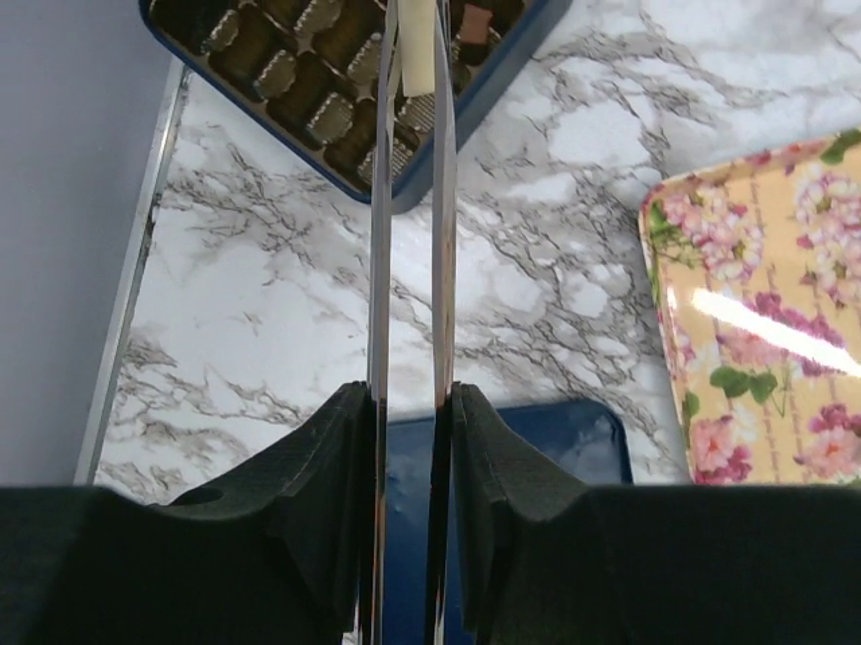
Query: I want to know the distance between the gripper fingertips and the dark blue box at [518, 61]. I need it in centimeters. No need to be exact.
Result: 23 cm
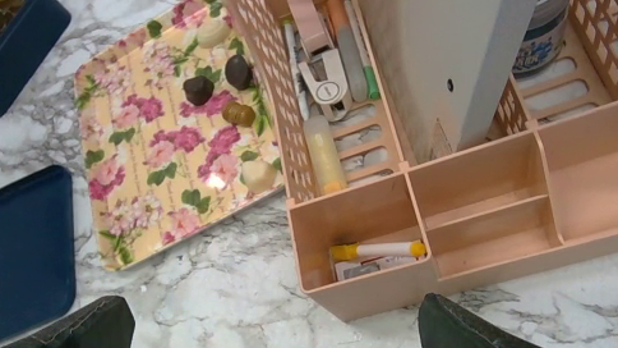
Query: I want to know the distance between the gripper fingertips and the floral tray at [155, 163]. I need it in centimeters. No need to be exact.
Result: 41 cm
